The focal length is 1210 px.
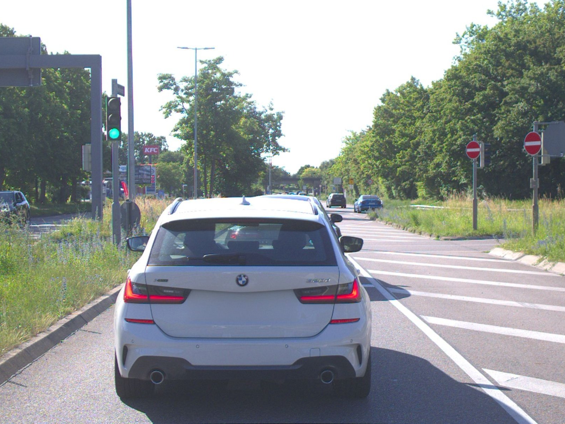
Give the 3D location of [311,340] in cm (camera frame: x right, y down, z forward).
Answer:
(19, 81, 769)

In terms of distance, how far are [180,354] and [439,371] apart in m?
3.21

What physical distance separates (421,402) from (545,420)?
1.06 m

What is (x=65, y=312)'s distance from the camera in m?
13.4

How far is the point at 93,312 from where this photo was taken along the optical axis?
14004 mm

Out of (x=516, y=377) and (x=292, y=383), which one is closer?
(x=292, y=383)

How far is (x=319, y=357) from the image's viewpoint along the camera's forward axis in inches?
300

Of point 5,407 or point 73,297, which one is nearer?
point 5,407

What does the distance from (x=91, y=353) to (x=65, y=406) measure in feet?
8.77

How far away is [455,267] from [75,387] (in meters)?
16.0

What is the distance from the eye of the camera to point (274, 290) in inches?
302

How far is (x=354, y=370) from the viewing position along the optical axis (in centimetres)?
768

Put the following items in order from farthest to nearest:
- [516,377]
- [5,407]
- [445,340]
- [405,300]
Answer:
[405,300], [445,340], [516,377], [5,407]

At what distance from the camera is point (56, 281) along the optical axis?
1559 centimetres

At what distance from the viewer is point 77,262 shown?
18.9 metres

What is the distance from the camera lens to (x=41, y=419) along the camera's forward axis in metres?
8.10

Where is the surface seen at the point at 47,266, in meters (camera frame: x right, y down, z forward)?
(-3.37, 0.78, 17.37)

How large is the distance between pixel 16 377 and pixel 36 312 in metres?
2.84

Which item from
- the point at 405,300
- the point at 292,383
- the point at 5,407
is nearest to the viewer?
the point at 292,383

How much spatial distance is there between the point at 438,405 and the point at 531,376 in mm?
1692

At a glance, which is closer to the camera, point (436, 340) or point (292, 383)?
point (292, 383)

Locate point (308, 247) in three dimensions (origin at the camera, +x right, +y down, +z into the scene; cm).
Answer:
(17, 23, 787)

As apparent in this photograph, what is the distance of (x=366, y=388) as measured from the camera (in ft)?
26.8
